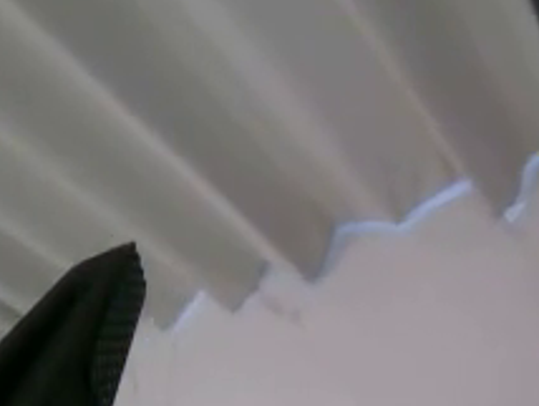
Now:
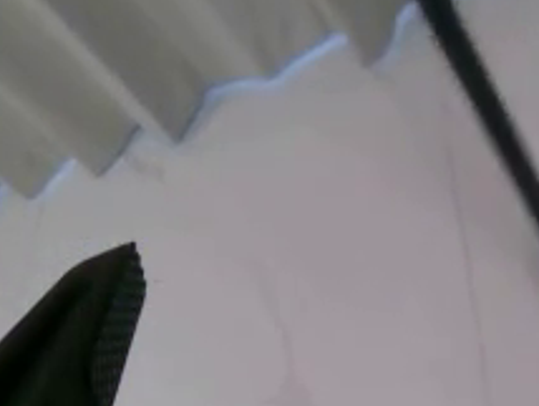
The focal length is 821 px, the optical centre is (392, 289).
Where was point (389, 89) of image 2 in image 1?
[521, 246]
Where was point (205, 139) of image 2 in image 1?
[337, 281]
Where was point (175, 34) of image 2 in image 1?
[311, 187]
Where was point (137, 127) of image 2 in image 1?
[266, 263]
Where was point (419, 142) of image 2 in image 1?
out of view
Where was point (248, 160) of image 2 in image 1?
[383, 307]
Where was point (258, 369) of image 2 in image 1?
out of view
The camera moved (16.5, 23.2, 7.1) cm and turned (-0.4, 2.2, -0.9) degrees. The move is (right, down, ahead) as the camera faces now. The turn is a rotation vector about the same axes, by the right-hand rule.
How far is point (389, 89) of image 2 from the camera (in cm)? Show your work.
Match in image 1: (521, 246)
Lens distortion: small
With the camera's turn undone = (521, 246) rotated by (0.4, -2.2, 0.9) degrees = (490, 242)
Parallax in y = 242 - 89 = 153 px
Pixels from centre = 242 - 289 = -47 px
Depth = (focal length * move down - pixels from centre * move ahead) / parallax = (821 * 23.2 - (-47) * 7.1) / 153 = (19047.2 - (-333.7)) / 153 = 19380.9 / 153 = 126.7 cm
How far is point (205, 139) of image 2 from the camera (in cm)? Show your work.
Match in image 1: (337, 281)
Lens distortion: small
With the camera's turn undone = (337, 281) rotated by (0.4, -2.2, 0.9) degrees = (305, 274)
Parallax in y = 274 - 139 = 135 px
Pixels from centre = 274 - 289 = -15 px
Depth = (focal length * move down - pixels from centre * move ahead) / parallax = (821 * 23.2 - (-15) * 7.1) / 135 = (19047.2 - (-106.5)) / 135 = 19153.7 / 135 = 141.9 cm
